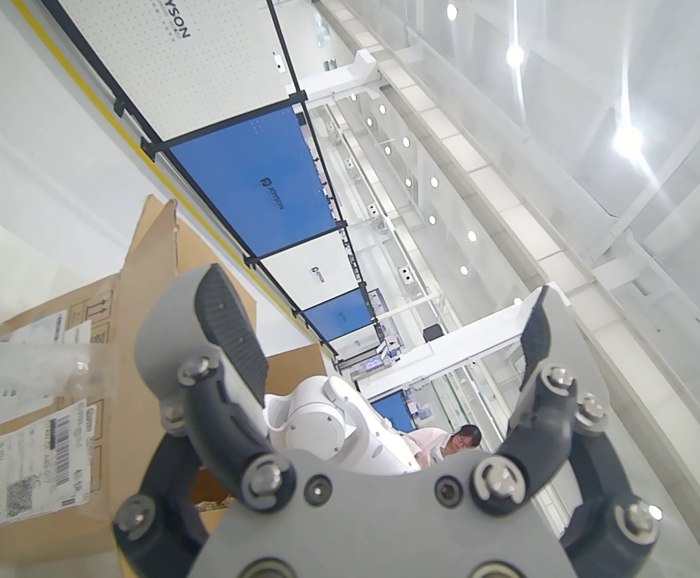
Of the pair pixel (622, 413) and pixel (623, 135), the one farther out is pixel (622, 413).
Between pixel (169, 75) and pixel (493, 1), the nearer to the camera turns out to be pixel (169, 75).
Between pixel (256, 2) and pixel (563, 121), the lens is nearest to pixel (256, 2).
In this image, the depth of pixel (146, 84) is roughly 192 centimeters.
